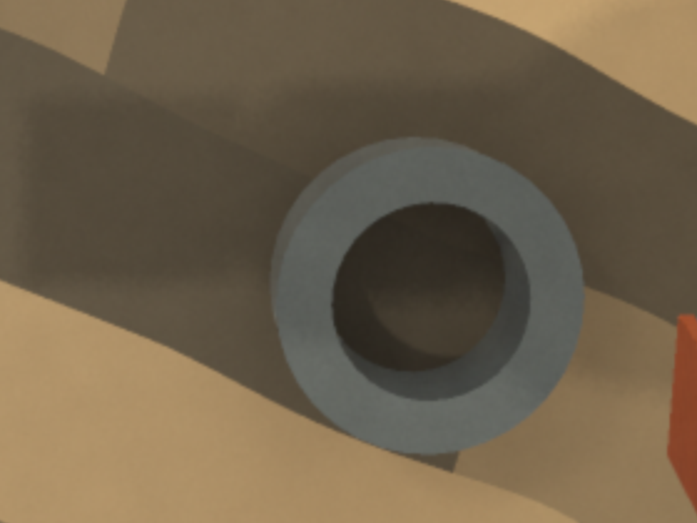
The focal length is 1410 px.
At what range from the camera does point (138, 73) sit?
0.23 metres

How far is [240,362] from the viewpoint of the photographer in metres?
0.24

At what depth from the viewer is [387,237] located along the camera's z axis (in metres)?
0.24

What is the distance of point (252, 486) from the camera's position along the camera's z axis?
0.25 meters

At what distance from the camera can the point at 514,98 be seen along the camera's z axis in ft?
0.79

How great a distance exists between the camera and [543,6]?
0.783ft
